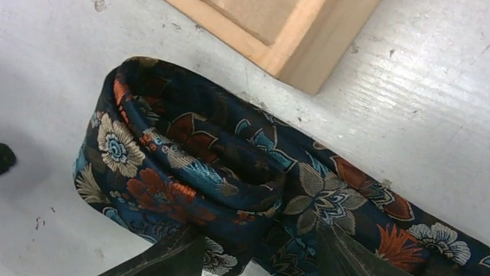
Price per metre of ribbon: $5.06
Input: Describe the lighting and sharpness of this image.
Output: The light is soft and fairly even, and the image is slightly grainy but mostly clear.
Input: How big is the sideways gap from the hand to the loose roll at column 172, row 173, and which way in millimetres?
Output: 29 mm left.
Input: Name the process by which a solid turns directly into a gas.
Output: Sublimation
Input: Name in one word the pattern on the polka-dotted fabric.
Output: Floral
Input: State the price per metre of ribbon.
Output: The ribbon costs $5.06 per metre.
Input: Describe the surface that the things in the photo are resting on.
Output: They rest on a pale, whitish surface with scuffs and small dark marks.
